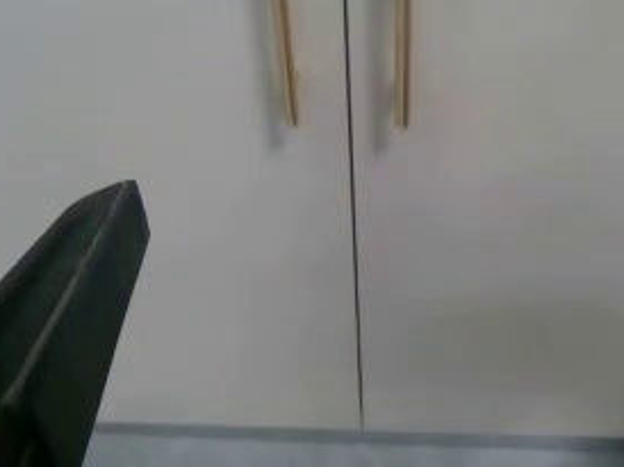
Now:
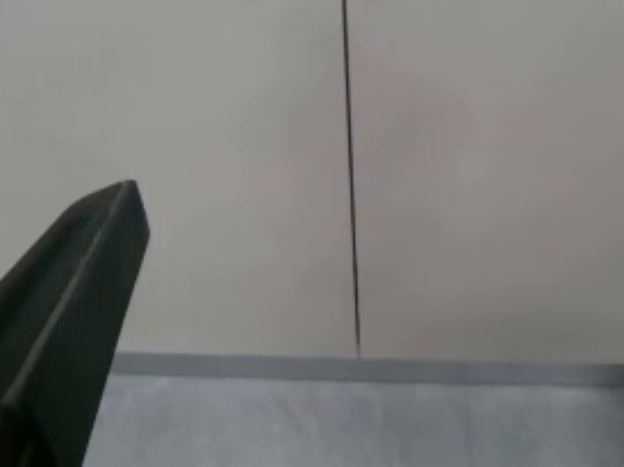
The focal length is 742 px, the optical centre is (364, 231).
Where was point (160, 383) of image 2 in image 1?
[181, 445]
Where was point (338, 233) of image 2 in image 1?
[344, 333]
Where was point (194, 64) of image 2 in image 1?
[222, 205]
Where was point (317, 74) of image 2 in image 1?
[327, 213]
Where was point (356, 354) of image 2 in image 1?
[358, 425]
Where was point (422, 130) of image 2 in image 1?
[417, 256]
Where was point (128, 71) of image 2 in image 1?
[165, 209]
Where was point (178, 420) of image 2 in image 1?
out of view
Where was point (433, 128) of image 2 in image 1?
[427, 255]
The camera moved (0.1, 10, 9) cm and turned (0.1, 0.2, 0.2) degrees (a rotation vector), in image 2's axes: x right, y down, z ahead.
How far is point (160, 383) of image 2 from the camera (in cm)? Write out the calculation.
In image 1: (181, 445)
Lens distortion: small
Corrected for the turn = (181, 445) rotated by (-0.1, -0.2, -0.2) degrees = (179, 447)
Parallax in y = 447 − 383 = 64 px
Pixels from centre = 447 − 231 = 216 px
Depth = (focal length × move down − pixels from centre × move ahead) ÷ parallax = (742 × 10 − 216 × 9) ÷ 64 = (7420 − 1944) ÷ 64 = 5476 ÷ 64 = 85.6 cm
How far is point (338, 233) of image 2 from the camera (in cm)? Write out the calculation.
In image 1: (344, 333)
Lens distortion: small
Corrected for the turn = (344, 333) rotated by (-0.1, -0.2, -0.2) degrees = (342, 334)
Parallax in y = 334 − 233 = 101 px
Pixels from centre = 334 − 231 = 103 px
Depth = (focal length × move down − pixels from centre × move ahead) ÷ parallax = (742 × 10 − 103 × 9) ÷ 101 = (7420 − 927) ÷ 101 = 6493 ÷ 101 = 64.3 cm
